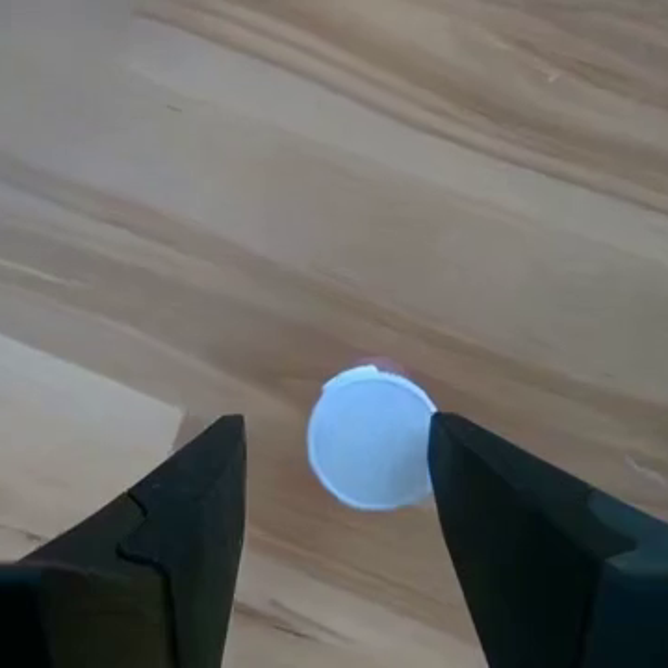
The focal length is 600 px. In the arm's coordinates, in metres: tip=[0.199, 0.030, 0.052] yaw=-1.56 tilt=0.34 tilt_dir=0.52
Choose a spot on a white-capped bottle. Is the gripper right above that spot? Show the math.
White-capped bottle: pixel (372, 440)
Spot straight below the gripper: (353, 421)
Offset right in the picture ≈ 0.004 m
Offset up in the picture ≈ -0.004 m
Picture right, in the arm's axes = (cos(yaw), sin(yaw)) = (cos(-1.56), sin(-1.56)) = (0.011, -1.000)
Picture up, in the arm's axes = (-sin(yaw), cos(yaw)) = (1.000, 0.011)
Move = offset right * picture right + offset up * picture up = 0.004 * (0.011, -1.000) + (-0.004) * (1.000, 0.011) = (-0.004, -0.004) m
Goal = tip + move = (0.199, 0.030) + (-0.004, -0.004) = (0.195, 0.026) m
Distance to move = sqrt((-0.004)^2 + (-0.004)^2) = 0.006 m
Lined up (within 0.02 m)? 0.006 < 0.02, so yes
